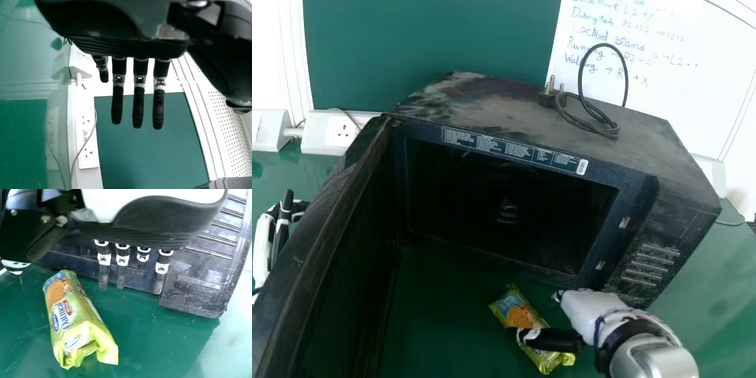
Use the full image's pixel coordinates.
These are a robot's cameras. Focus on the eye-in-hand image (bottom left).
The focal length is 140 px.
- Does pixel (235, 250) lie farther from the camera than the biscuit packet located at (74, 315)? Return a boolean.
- True
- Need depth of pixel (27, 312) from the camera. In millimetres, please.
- 182 millimetres
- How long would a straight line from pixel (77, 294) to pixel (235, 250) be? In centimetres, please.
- 20.9 centimetres
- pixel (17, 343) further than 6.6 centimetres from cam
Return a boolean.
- True
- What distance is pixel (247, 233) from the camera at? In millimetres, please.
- 144 millimetres
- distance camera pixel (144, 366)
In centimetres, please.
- 14.1 centimetres
